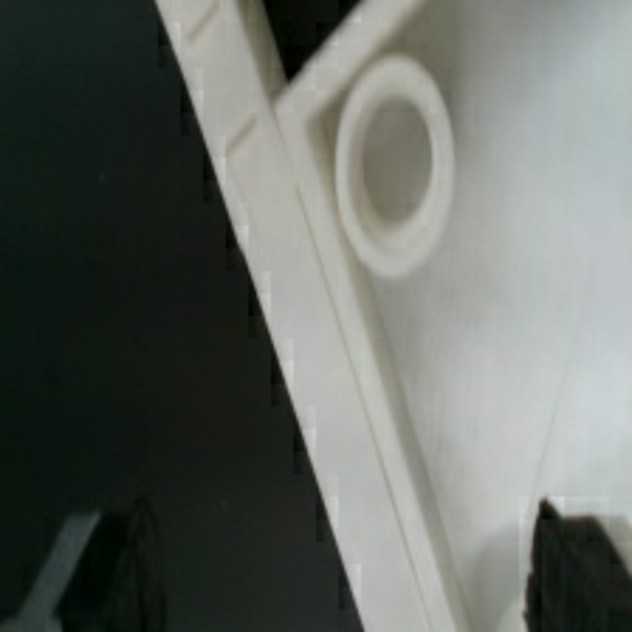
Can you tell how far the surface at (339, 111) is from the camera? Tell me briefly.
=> Maybe 13.7 centimetres.
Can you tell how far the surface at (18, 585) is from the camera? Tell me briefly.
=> Maybe 21.5 centimetres.
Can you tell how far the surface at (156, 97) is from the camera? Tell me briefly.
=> Maybe 16.4 centimetres.
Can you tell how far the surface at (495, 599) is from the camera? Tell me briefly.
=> Maybe 16.6 centimetres.
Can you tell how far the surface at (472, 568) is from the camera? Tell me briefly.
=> Maybe 16.6 centimetres.
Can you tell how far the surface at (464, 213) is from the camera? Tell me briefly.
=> Maybe 14.7 centimetres.
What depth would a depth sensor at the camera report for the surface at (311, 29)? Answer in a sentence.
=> Its depth is about 14.9 centimetres.
